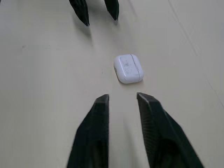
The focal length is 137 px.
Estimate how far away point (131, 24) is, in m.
0.28
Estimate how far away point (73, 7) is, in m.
0.22
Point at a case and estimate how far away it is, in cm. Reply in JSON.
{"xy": [128, 68], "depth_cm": 21.2}
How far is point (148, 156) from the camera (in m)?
0.07
